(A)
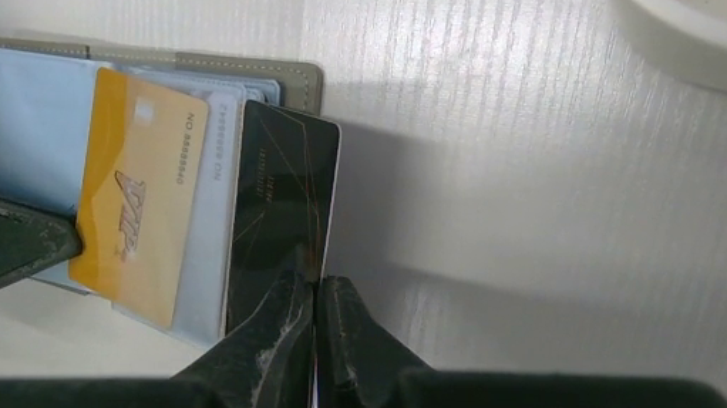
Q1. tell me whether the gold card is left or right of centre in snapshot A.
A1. left

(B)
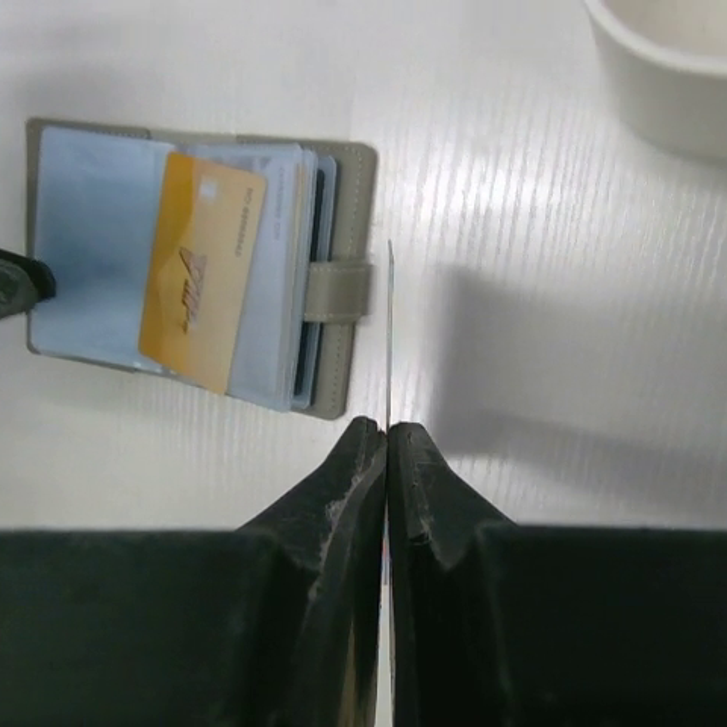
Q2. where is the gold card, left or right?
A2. left

